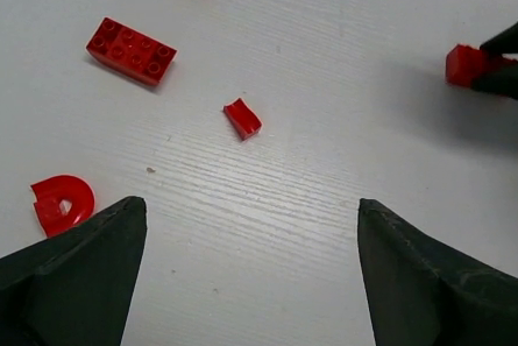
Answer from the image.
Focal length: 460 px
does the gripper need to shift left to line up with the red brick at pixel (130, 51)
yep
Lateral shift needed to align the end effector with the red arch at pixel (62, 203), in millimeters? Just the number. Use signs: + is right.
-145
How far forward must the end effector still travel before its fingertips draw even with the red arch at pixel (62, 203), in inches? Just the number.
4.0
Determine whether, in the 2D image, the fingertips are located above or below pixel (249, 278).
above
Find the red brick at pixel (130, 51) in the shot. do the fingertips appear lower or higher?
lower
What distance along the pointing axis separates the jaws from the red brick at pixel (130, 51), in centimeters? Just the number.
20.9
